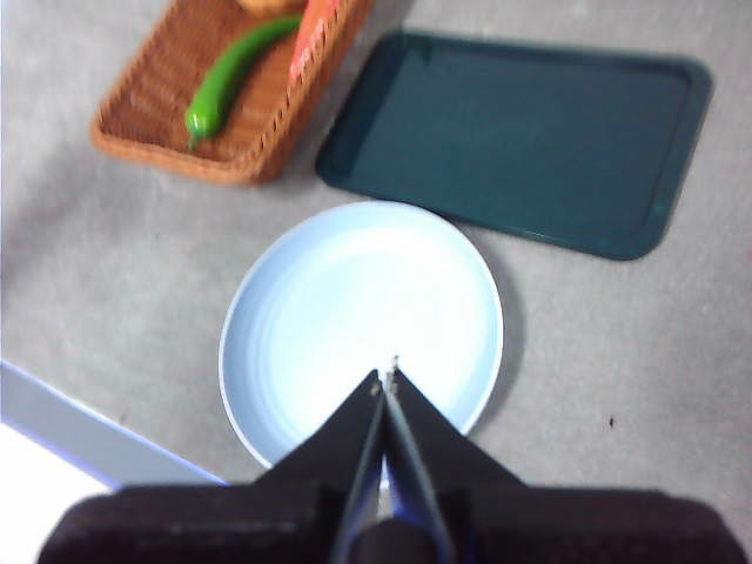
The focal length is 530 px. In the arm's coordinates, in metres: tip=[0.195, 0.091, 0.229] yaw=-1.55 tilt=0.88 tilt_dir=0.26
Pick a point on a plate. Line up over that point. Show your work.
Plate: pixel (371, 282)
Spot straight below the gripper: (485, 497)
Offset right in the image ≈ -0.071 m
Offset up in the image ≈ 0.148 m
Image right, in the arm's axes = (cos(yaw), sin(yaw)) = (cos(-1.55), sin(-1.55)) = (0.021, -1.000)
Image up, in the arm's axes = (-sin(yaw), cos(yaw)) = (1.000, 0.021)
Move = offset right * image right + offset up * image up = -0.071 * (0.021, -1.000) + 0.148 * (1.000, 0.021) = (0.147, 0.074) m
New position = tip + move = (0.195, 0.091) + (0.147, 0.074) = (0.342, 0.165) m
Distance to move = sqrt(0.147^2 + 0.074^2) = 0.165 m
Lined up before moving (within 0.02 m)? 0.165 >= 0.02, so no
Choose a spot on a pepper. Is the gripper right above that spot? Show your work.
Pepper: pixel (207, 112)
Spot straight below the gripper: (485, 497)
Offset right in the image ≈ -0.213 m
Offset up in the image ≈ 0.313 m
Image right, in the arm's axes = (cos(yaw), sin(yaw)) = (cos(-1.55), sin(-1.55)) = (0.021, -1.000)
Image up, in the arm's axes = (-sin(yaw), cos(yaw)) = (1.000, 0.021)
Move = offset right * image right + offset up * image up = -0.213 * (0.021, -1.000) + 0.313 * (1.000, 0.021) = (0.309, 0.220) m
New position = tip + move = (0.195, 0.091) + (0.309, 0.220) = (0.504, 0.311) m
Distance to move = sqrt(0.309^2 + 0.220^2) = 0.379 m
Lined up (within 0.02 m)? 0.379 >= 0.02, so no
